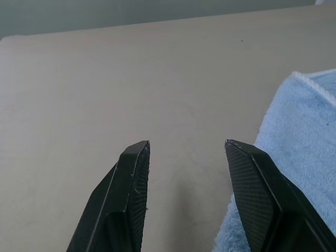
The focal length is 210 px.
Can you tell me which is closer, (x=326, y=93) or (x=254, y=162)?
(x=254, y=162)

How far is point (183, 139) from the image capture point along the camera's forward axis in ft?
0.614

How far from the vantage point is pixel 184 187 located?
15.1 centimetres

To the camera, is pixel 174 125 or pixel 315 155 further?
pixel 174 125

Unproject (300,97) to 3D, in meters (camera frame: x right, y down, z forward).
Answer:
(0.118, -0.026, 0.184)

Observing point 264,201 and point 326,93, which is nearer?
point 264,201

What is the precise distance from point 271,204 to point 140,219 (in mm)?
43

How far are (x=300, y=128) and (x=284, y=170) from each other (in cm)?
4.4

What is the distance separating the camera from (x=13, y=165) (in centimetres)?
18.1

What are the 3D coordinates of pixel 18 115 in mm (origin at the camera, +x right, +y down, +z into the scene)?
(-176, -14, 240)

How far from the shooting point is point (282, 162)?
140 millimetres

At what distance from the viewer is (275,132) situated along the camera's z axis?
0.160m

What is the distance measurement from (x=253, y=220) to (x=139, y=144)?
0.177ft

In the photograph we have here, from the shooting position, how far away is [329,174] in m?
0.126

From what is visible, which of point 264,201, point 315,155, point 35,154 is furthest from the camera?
point 35,154

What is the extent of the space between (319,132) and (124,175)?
15.1 cm

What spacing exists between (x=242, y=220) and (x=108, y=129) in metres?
0.157

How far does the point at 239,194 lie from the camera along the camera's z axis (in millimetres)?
86

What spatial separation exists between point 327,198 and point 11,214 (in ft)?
0.676

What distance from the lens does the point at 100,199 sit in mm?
63

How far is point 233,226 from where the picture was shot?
119 mm

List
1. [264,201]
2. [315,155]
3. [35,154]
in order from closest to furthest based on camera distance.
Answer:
1. [264,201]
2. [315,155]
3. [35,154]

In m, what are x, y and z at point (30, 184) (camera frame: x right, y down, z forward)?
(-0.111, 0.046, 0.165)
